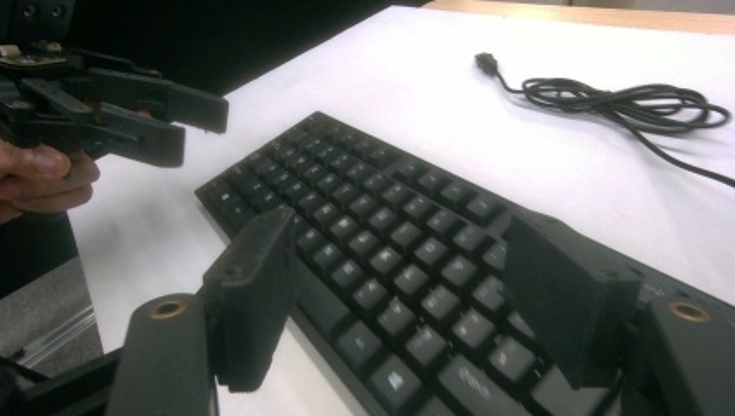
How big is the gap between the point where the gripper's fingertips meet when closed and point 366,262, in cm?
9.1

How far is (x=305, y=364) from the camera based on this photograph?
0.602ft

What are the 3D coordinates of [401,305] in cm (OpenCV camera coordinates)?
(1.6, 4.5, 17.5)

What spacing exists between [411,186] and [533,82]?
15.5 centimetres

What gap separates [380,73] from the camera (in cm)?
39.9

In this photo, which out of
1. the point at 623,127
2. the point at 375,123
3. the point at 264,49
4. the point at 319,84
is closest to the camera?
the point at 623,127

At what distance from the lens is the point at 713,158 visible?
0.22 meters

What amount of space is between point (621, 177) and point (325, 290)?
18.6 centimetres

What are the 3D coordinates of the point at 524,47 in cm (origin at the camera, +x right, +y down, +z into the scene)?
(15.7, -16.0, 37.0)

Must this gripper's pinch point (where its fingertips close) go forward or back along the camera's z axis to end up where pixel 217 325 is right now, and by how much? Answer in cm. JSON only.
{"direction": "back", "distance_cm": 4.6}

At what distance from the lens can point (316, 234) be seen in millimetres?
223

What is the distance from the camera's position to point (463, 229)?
0.20 meters

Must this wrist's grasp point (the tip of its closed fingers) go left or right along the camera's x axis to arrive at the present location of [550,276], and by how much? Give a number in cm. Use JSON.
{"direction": "right", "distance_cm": 3.0}

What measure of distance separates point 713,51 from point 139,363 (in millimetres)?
415

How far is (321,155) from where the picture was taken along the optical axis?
281 mm

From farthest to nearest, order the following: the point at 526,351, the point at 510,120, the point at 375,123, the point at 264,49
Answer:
the point at 264,49 → the point at 375,123 → the point at 510,120 → the point at 526,351

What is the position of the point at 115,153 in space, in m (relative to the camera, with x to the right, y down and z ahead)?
(-0.137, -0.031, 0.204)

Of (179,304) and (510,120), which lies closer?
(179,304)

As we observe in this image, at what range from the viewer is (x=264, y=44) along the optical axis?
51.2cm

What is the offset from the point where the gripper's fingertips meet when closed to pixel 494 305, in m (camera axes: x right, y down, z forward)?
(0.046, 0.033, 0.049)

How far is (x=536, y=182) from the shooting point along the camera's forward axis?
0.23m

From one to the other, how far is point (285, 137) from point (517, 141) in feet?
0.61

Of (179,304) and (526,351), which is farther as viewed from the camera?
(526,351)

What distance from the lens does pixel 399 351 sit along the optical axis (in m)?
0.16

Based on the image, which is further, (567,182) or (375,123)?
(375,123)

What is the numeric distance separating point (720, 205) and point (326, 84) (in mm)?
342

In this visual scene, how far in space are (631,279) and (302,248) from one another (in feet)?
0.57
